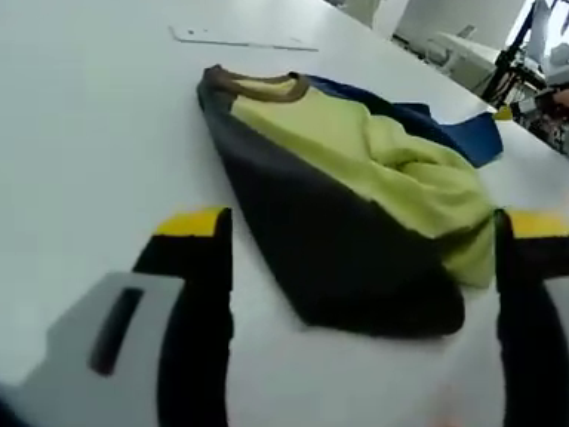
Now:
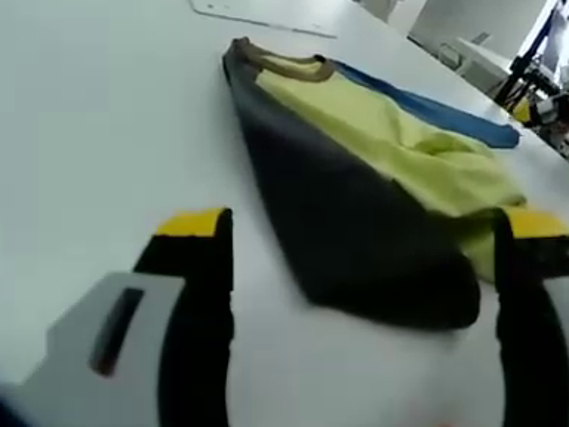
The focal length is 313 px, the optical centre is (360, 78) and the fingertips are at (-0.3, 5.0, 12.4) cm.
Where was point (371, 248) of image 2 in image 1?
[351, 268]
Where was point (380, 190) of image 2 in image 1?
[360, 211]
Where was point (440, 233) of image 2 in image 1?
[421, 250]
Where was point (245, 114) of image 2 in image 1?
[222, 146]
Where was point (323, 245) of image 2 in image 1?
[307, 265]
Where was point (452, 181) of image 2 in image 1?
[426, 201]
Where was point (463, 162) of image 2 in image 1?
[436, 180]
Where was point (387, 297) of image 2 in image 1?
[372, 312]
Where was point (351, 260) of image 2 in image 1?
[334, 278]
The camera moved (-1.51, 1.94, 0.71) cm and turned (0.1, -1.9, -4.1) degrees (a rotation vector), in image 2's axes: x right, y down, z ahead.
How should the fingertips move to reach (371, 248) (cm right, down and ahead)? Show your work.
Same point in image 1: (351, 268)
Lens distortion: too large to triangulate
Depth by eye ≈ 16.6 cm
Right of the camera ≈ 0.6 cm
Down from the camera ≈ 10.1 cm
From the fingertips = (right, down, depth) - fingertips = (0.6, 10.1, 16.6) - (-0.3, 5.0, 12.4) = (0.9, 5.1, 4.2) cm
Between the fingers? no
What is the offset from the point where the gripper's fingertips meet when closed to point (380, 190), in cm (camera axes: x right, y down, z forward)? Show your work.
Same point in image 1: (360, 211)
Lens distortion: too large to triangulate
Depth by eye ≈ 20.4 cm
Right of the camera ≈ 1.3 cm
Down from the camera ≈ 7.6 cm
From the fingertips = (right, down, depth) - fingertips = (1.3, 7.6, 20.4) - (-0.3, 5.0, 12.4) = (1.6, 2.6, 8.0) cm
Between the fingers? no
